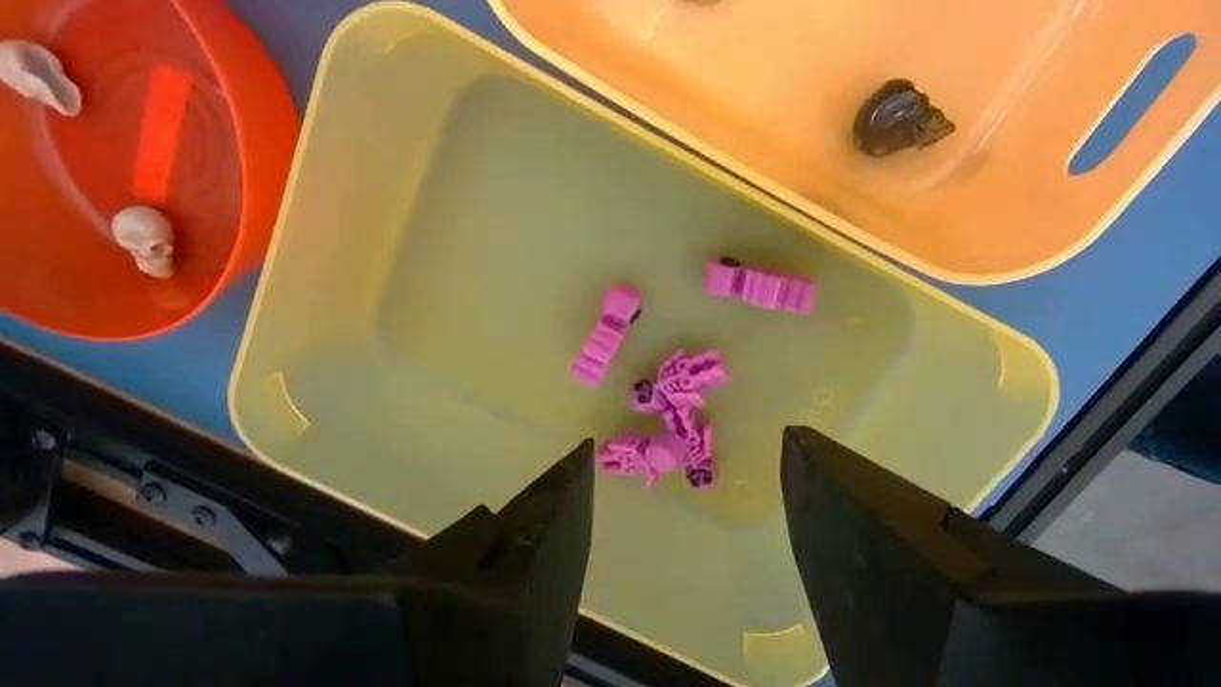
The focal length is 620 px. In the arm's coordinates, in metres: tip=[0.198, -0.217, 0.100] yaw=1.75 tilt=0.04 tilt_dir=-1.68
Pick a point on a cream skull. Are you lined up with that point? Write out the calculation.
Cream skull: at (142, 228)
Spot straight below the gripper: (658, 300)
Gap right in the image ≈ -0.174 m
Gap up in the image ≈ 0.026 m
Image right, in the arm's axes = (cos(yaw), sin(yaw)) = (cos(1.75), sin(1.75)) = (-0.178, 0.984)
Image up, in the arm's axes = (-sin(yaw), cos(yaw)) = (-0.984, -0.178)
Move = gap right · image right + gap up · image up = -0.174 · (-0.178, 0.984) + 0.026 · (-0.984, -0.178) = (0.005, -0.176) m
Target = tip + move = (0.198, -0.217) + (0.005, -0.176) = (0.203, -0.393) m
Distance to move = √(0.005² + (-0.176)²) = 0.176 m
Lined up (within 0.02 m)? 0.176 ≥ 0.02, so no
